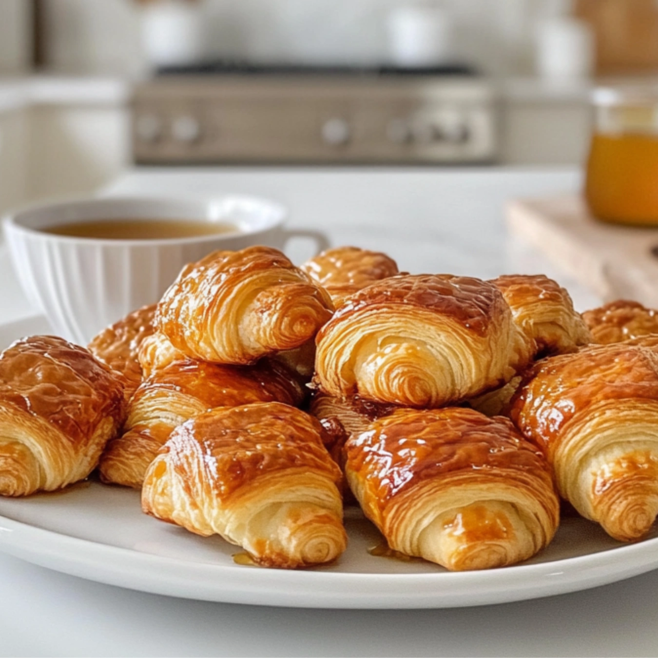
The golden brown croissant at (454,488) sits 59.3 centimetres from the camera.
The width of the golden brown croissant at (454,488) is 5.9 centimetres.
